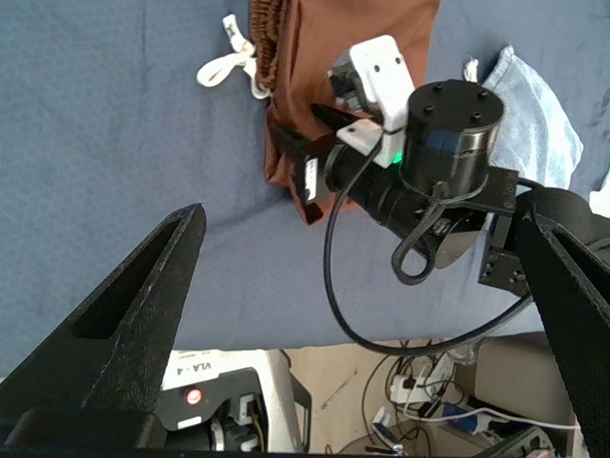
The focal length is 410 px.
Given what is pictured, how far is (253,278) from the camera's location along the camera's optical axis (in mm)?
390

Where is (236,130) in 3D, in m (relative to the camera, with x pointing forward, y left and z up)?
(0.368, 0.060, 0.087)

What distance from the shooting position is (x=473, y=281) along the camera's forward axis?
0.628 metres

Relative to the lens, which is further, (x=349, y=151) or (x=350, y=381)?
(x=350, y=381)

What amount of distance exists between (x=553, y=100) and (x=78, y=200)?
0.651 meters

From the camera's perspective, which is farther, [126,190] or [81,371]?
[126,190]

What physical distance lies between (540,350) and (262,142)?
3.907 feet

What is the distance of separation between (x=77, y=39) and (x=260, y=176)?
0.168m

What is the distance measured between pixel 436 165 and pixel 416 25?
270 millimetres

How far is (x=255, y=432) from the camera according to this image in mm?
839

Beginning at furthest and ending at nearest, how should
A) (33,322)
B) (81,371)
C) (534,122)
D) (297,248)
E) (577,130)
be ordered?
(577,130), (534,122), (297,248), (33,322), (81,371)

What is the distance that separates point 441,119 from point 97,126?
23.6cm

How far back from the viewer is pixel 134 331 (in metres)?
0.082

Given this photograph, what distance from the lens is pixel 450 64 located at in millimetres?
574

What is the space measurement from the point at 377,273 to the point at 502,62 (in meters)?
0.358

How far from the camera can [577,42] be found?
0.853 m

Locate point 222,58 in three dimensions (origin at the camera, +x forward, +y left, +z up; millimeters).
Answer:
(354, 70, 144)

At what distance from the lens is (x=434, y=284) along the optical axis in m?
0.568

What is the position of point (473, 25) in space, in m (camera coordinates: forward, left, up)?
(0.608, -0.255, 0.307)

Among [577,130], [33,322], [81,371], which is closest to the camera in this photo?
[81,371]

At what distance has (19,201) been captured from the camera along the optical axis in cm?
27.5

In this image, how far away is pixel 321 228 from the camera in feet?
1.416

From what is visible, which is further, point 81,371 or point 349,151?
point 349,151
